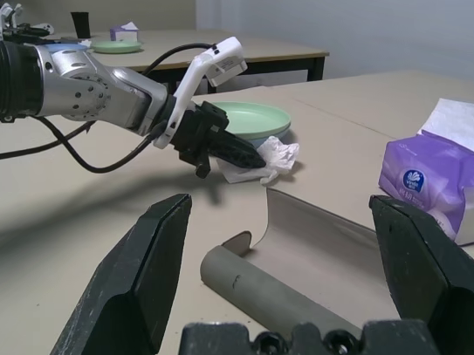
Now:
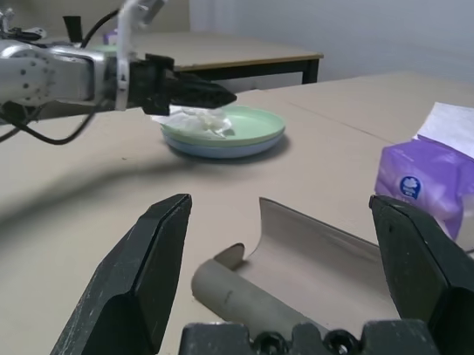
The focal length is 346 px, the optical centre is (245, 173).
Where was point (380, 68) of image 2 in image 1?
[385, 67]
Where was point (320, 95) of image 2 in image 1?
[326, 92]
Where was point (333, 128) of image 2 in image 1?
[337, 124]
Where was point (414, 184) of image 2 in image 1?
[417, 177]
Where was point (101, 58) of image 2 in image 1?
moved
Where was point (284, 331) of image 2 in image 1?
[288, 315]
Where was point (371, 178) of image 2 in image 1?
[376, 170]
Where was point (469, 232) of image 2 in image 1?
[471, 224]
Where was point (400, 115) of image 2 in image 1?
[404, 112]
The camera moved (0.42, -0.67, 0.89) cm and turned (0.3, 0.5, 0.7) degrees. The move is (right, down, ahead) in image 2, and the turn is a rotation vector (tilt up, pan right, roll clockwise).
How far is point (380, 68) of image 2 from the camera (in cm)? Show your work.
In image 1: (385, 67)
Lens distortion: small
Corrected for the turn = (385, 67) rotated by (-0.3, -0.5, -0.7) degrees = (380, 68)
Parallax in x = 380 - 380 = 0 px, too small to triangulate
Depth by eye ≈ 171.1 cm
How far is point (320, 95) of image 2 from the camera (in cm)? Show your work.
In image 1: (326, 92)
Lens distortion: small
Corrected for the turn = (326, 92) rotated by (-0.3, -0.5, -0.7) degrees = (322, 93)
Parallax in x = 322 - 320 = 2 px, too small to triangulate
Depth by eye ≈ 84.0 cm
